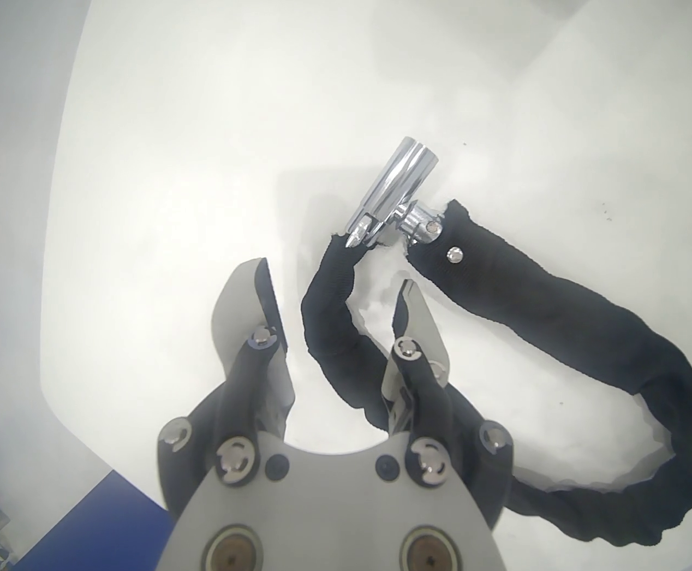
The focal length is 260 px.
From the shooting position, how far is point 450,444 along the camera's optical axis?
64 millimetres

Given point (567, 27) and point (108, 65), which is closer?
point (567, 27)

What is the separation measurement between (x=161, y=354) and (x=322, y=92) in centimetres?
21.5

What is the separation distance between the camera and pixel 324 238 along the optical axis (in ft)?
0.48

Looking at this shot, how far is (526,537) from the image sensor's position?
17.5 centimetres

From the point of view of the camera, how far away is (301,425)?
0.632 ft

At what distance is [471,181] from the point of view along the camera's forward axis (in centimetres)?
12.3

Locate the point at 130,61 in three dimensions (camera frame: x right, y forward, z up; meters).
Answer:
(-0.123, 0.132, 0.128)

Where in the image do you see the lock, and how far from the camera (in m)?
[395,186], 0.115 m

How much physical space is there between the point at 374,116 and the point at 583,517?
0.26 metres

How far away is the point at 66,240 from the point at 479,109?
28.5 centimetres

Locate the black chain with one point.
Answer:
(543,316)

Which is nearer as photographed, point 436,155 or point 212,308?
point 436,155

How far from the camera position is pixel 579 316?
11.9 centimetres

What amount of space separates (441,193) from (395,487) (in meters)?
0.12

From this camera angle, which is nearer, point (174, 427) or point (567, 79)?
point (174, 427)

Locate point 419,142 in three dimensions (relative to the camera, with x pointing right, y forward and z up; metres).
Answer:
(0.035, 0.122, 0.067)

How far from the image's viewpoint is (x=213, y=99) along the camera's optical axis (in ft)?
0.43

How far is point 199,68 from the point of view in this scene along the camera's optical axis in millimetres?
128
